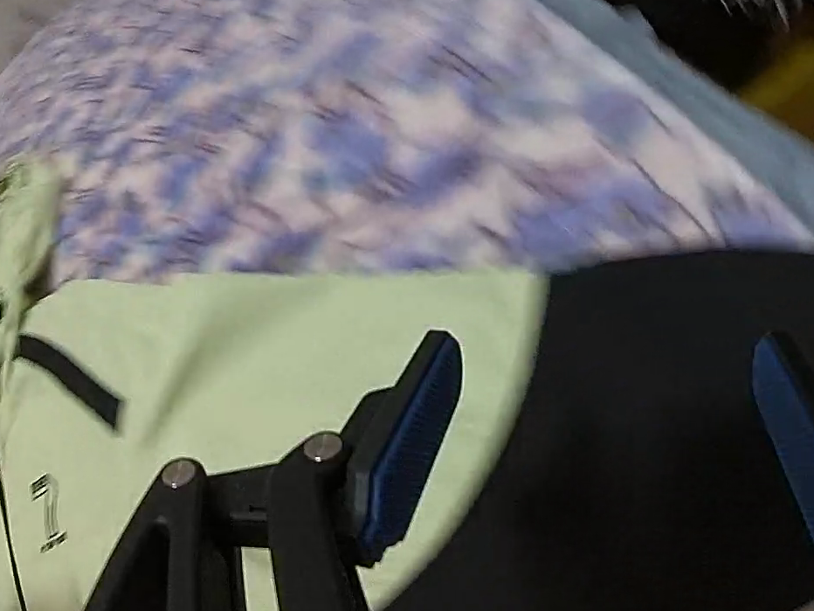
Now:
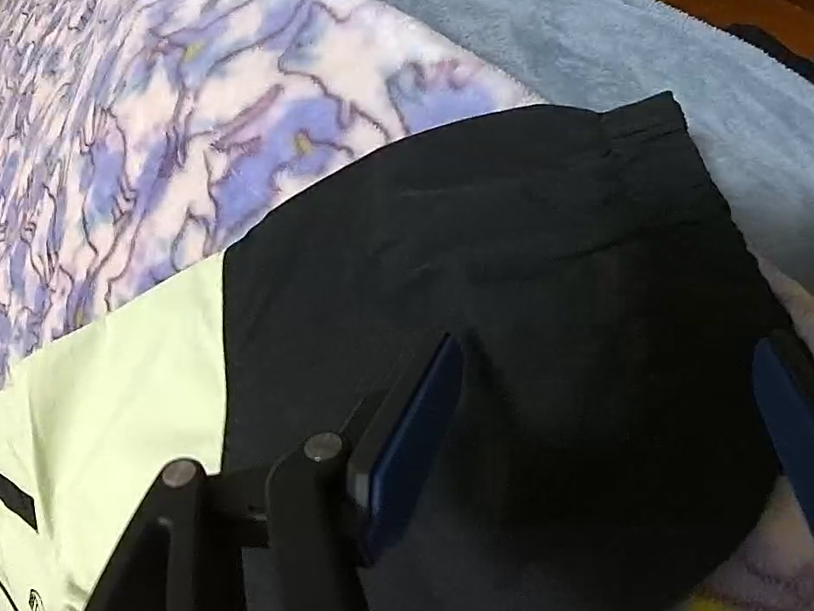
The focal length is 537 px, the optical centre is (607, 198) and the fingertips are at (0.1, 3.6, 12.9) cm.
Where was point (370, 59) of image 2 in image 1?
[694, 170]
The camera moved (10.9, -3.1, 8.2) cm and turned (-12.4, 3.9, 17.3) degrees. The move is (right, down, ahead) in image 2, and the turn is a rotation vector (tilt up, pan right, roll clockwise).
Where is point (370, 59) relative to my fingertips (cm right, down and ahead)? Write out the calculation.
Same point in image 1: (694, 170)
Lens distortion: too large to triangulate
Depth by eye ≈ 20.1 cm
Right of the camera ≈ -9.8 cm
Down from the camera ≈ -5.7 cm
From the fingertips = (right, down, depth) − fingertips = (-9.8, -5.7, 20.1) − (0.1, 3.6, 12.9) = (-9.9, -9.3, 7.2) cm
Between the fingers? no
